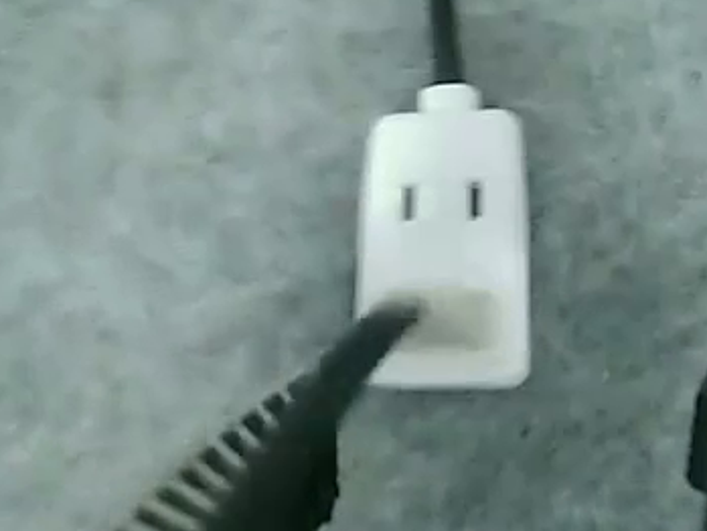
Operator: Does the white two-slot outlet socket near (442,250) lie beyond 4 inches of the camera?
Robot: Yes.
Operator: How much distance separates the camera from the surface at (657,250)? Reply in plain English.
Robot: I'd say 6.8 inches.
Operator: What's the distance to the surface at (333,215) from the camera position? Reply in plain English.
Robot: Looks like 7.3 inches.
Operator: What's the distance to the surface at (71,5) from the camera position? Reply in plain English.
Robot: Somewhere near 8.3 inches.
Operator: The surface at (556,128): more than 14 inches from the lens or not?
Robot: No.
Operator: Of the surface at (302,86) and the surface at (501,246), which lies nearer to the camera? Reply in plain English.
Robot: The surface at (501,246) is nearer.
